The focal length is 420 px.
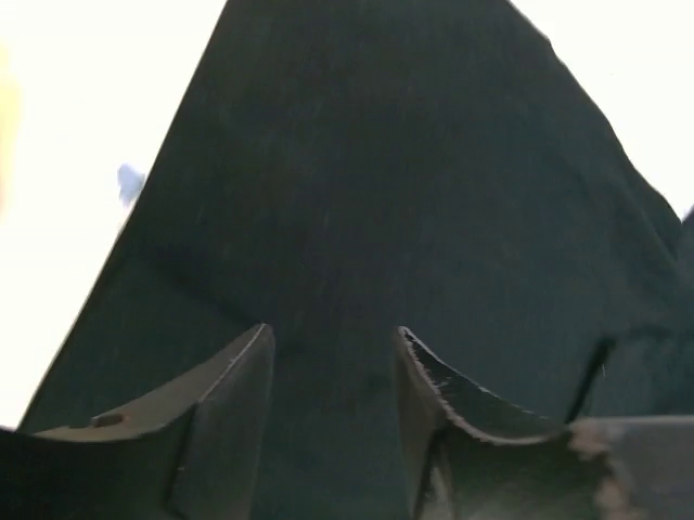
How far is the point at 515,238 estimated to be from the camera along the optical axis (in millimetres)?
299

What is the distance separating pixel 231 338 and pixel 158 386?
0.142ft

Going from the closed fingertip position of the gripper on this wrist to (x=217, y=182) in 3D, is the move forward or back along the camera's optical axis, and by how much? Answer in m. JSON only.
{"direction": "forward", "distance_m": 0.057}

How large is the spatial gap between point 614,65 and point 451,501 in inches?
13.48

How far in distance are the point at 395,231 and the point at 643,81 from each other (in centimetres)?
23.5

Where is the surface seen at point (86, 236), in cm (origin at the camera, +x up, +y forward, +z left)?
(1.2, 18.8, 12.0)

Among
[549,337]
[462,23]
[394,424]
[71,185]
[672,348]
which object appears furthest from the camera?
[672,348]

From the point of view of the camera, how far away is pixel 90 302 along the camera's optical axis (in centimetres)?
19.5

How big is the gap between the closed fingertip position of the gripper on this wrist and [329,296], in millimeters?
99

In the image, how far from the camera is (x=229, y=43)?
19.3cm

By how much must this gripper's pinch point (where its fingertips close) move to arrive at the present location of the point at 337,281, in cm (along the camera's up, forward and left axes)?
(1.4, 9.9, 0.1)

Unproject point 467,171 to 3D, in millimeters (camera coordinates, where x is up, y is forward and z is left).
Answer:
(58, 267, -72)

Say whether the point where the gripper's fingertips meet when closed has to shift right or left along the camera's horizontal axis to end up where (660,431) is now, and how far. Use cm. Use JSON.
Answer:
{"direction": "right", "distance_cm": 3.3}

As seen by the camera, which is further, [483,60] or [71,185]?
[483,60]

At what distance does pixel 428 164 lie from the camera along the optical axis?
253mm

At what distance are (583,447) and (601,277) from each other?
371mm

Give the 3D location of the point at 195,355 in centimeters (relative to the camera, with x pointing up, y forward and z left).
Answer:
(-4.9, 22.1, 8.3)

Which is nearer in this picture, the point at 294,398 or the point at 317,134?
the point at 317,134

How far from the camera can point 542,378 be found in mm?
350

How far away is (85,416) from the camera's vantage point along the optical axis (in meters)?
0.21

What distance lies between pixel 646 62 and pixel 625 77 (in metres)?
0.03

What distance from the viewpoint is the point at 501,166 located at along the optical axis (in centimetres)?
27.7

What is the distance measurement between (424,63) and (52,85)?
0.18 meters

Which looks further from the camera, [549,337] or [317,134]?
[549,337]

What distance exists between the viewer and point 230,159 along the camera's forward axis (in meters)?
0.20

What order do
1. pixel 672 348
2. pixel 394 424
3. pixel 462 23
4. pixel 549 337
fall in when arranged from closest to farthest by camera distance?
pixel 462 23
pixel 394 424
pixel 549 337
pixel 672 348

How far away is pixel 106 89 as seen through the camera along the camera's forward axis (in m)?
0.18
